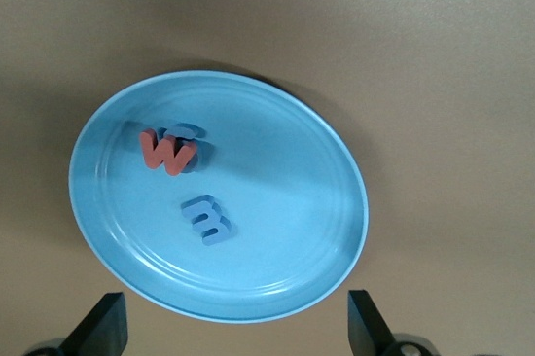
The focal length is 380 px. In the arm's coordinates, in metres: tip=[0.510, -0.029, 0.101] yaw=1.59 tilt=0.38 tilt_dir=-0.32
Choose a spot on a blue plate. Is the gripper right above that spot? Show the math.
Blue plate: at (281, 176)
Going straight down, the gripper lands at: (264, 182)
Offset right in the picture ≈ 0.012 m
Offset up in the picture ≈ 0.006 m
Picture right, in the arm's axes = (cos(yaw), sin(yaw)) = (cos(1.59), sin(1.59)) = (-0.019, 1.000)
Picture up, in the arm's axes = (-sin(yaw), cos(yaw)) = (-1.000, -0.019)
Move = offset right × picture right + offset up × picture up = 0.012 × (-0.019, 1.000) + 0.006 × (-1.000, -0.019) = (-0.006, 0.012) m
Goal = tip + move = (0.510, -0.029) + (-0.006, 0.012) = (0.504, -0.017) m
Distance to move = √((-0.006)² + 0.012²) = 0.013 m
Lined up (within 0.02 m)? 0.013 < 0.02, so yes
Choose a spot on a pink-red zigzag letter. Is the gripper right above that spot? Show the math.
Pink-red zigzag letter: at (160, 153)
Going straight down, the gripper lands at: (264, 182)
Offset right in the picture ≈ -0.063 m
Offset up in the picture ≈ 0.026 m
Picture right, in the arm's axes = (cos(yaw), sin(yaw)) = (cos(1.59), sin(1.59)) = (-0.019, 1.000)
Picture up, in the arm's axes = (-sin(yaw), cos(yaw)) = (-1.000, -0.019)
Move = offset right × picture right + offset up × picture up = -0.063 × (-0.019, 1.000) + 0.026 × (-1.000, -0.019) = (-0.025, -0.063) m
Goal = tip + move = (0.510, -0.029) + (-0.025, -0.063) = (0.485, -0.092) m
Distance to move = √((-0.025)² + (-0.063)²) = 0.068 m
Lined up (within 0.02 m)? 0.068 ≥ 0.02, so no
